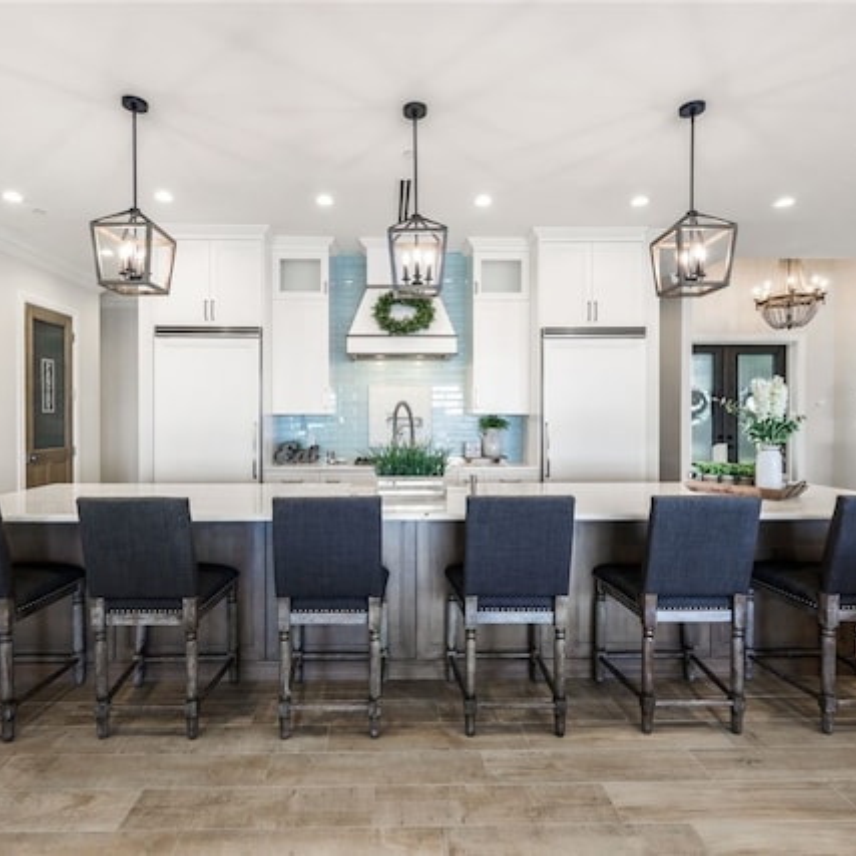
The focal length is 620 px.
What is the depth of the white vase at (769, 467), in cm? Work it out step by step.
Edges: (769, 444), (769, 490)
Actual size ≈ 21.9 cm
Size in the image = 490 − 444 = 46 px
Distance from the camera = focal length × actual size / size in the image = 620 × 21.9 / 46 = 295.2 cm
